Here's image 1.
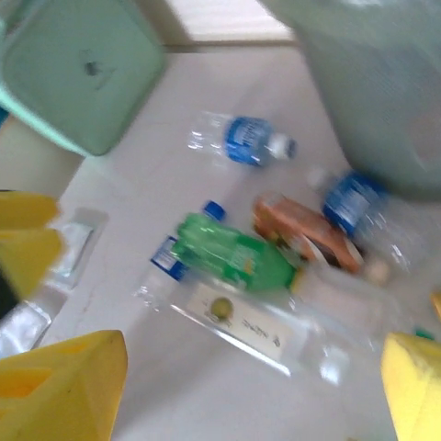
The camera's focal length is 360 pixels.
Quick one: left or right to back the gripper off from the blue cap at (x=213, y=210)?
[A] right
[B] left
A
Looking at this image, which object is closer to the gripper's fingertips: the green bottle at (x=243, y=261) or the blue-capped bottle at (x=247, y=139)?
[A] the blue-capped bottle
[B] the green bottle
B
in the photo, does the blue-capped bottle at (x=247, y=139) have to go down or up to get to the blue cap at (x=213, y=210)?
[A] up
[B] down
B
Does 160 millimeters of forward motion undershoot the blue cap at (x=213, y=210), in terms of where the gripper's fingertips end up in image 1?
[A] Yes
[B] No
A
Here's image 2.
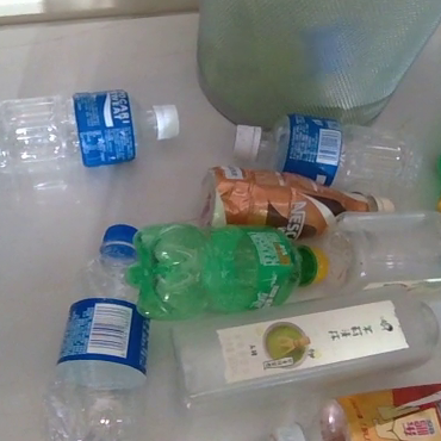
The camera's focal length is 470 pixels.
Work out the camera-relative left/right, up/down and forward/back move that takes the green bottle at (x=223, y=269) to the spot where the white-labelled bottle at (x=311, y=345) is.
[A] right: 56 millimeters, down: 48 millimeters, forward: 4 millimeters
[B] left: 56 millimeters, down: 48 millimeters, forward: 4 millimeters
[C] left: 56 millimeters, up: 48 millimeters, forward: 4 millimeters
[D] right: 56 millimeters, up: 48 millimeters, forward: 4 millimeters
A
